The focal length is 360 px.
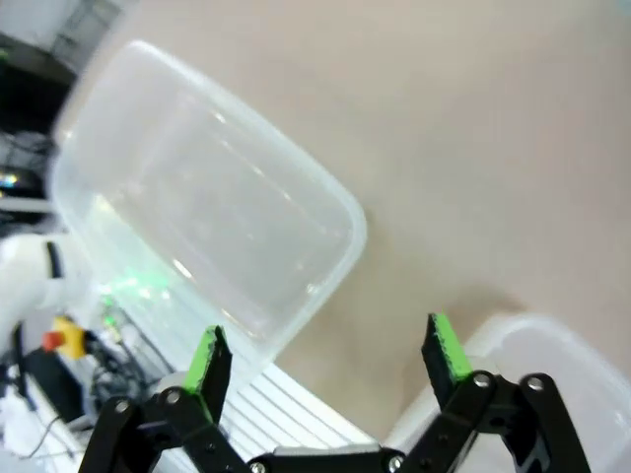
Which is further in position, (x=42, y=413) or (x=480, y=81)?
(x=42, y=413)

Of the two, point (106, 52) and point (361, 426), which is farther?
point (106, 52)

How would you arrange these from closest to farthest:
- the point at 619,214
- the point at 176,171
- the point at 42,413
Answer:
the point at 619,214 → the point at 176,171 → the point at 42,413

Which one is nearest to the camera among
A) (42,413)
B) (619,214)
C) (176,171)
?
(619,214)

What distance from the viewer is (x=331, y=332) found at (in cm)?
34.8

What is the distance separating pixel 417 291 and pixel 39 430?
812 mm

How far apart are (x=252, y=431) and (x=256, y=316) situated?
0.466 feet

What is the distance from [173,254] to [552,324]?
16.57 inches

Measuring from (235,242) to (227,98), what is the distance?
171 millimetres

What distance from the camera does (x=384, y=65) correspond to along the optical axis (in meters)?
0.338

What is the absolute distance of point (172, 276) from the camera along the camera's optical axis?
1.322ft

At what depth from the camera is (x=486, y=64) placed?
308 mm

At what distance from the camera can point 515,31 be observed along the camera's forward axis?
298 millimetres

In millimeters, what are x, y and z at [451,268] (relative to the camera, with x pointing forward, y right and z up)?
(317, 122, -23)

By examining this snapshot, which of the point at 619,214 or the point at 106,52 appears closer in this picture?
the point at 619,214

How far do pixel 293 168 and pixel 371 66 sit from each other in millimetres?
137

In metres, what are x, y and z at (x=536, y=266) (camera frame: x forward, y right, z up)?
(0.295, 0.205, -0.022)

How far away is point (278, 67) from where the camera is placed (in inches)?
14.59

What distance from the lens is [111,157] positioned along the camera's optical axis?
0.438m

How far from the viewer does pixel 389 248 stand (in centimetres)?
33.3

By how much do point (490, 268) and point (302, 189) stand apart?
0.655ft

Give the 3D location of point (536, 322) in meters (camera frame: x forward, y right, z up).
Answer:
(0.294, 0.208, -0.076)

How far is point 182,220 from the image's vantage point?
39.8 centimetres
